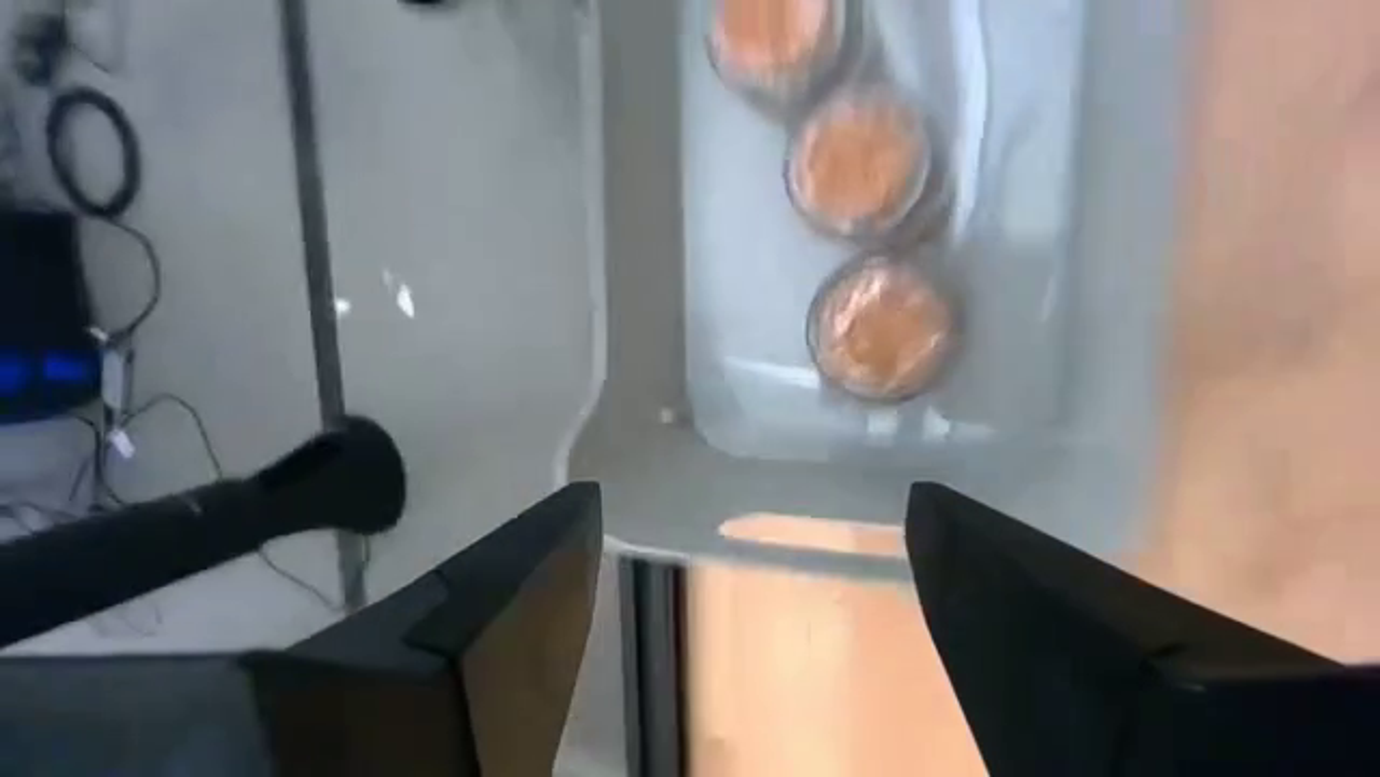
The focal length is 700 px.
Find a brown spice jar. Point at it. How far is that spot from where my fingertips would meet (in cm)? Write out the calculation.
Where the fingertips would meet: at (760, 517), depth ≈ 11.0 cm
Brown spice jar: at (885, 320), depth ≈ 16.7 cm
Ahead = object depth - fingertip depth = 16.7 - 11.0 = 5.7 cm
Right of the fingertips ≈ 3.5 cm
Down from the fingertips ≈ -3.7 cm
Distance = √(ahead² + right² + down²) = √(5.7² + 3.5² + (-3.7)²) = 7.6 cm
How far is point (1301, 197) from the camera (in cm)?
18.1
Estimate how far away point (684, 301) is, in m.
0.24
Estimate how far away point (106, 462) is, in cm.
183.8
